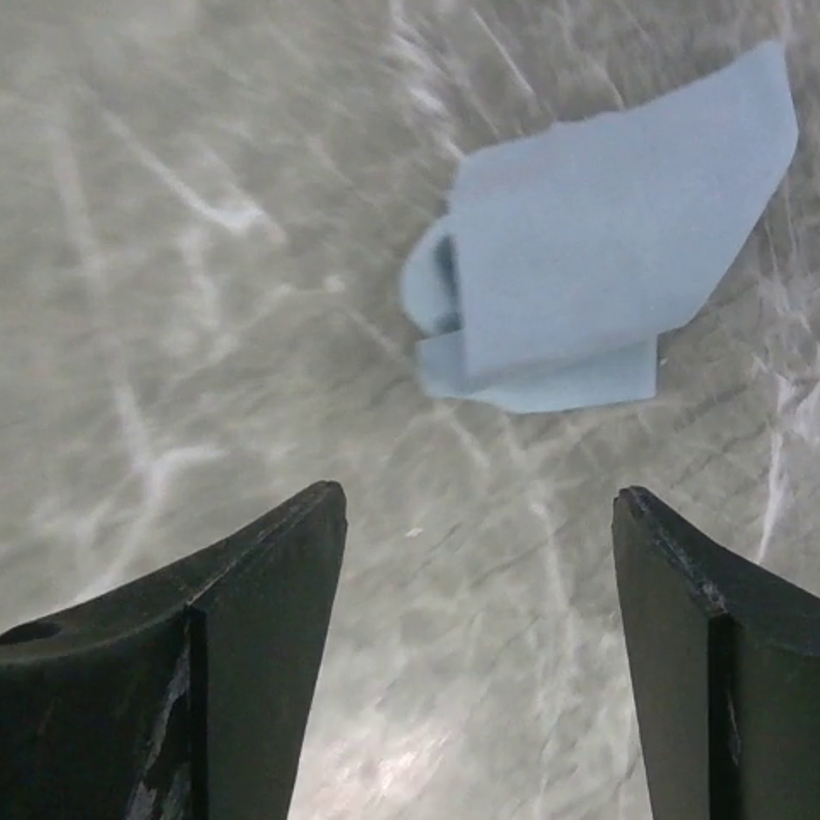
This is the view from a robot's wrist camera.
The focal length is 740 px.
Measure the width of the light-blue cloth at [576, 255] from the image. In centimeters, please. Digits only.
6.6
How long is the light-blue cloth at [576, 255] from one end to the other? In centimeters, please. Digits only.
9.3
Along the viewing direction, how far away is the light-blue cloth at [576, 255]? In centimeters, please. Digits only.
17.2
